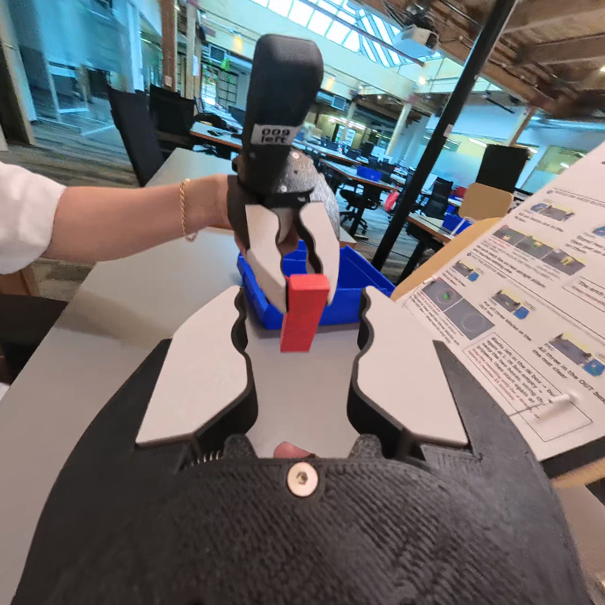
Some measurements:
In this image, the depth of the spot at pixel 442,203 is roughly 418.2 centimetres.
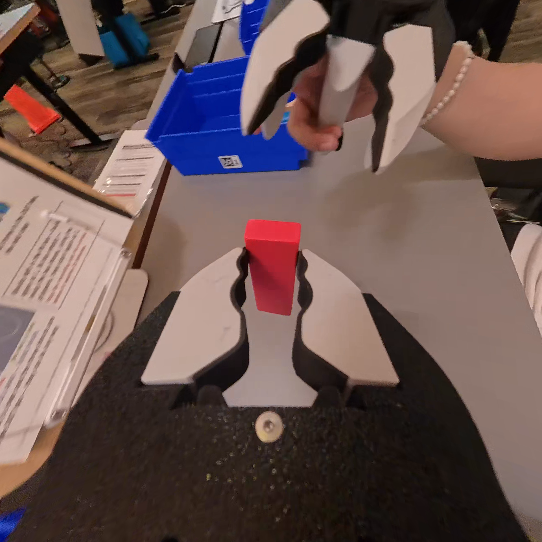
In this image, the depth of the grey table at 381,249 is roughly 34.3 centimetres.
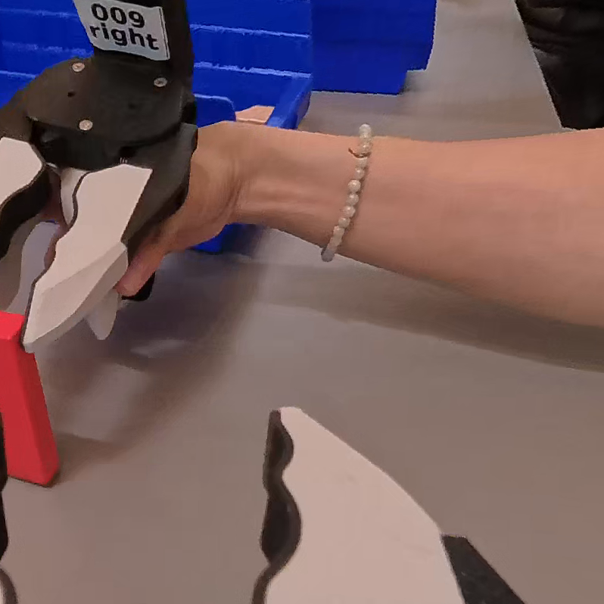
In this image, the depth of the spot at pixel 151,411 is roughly 31.8 centimetres.
